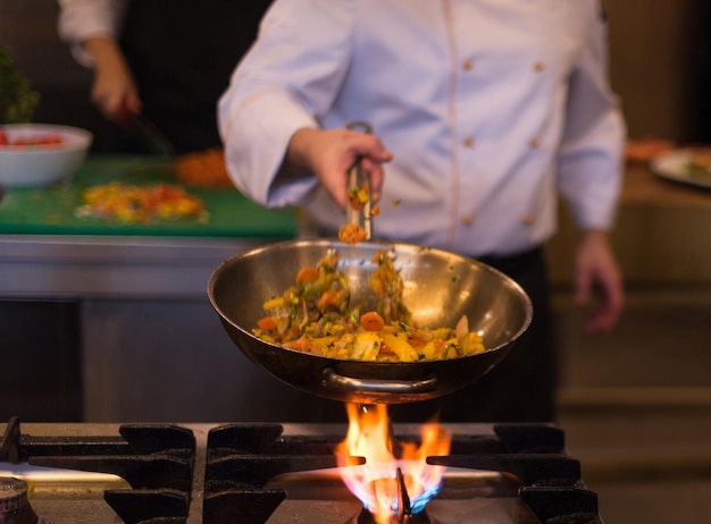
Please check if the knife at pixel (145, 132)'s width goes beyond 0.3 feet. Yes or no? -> No.
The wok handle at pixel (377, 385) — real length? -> 0.4 feet.
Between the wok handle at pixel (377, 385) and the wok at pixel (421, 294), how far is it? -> 1.0 feet.
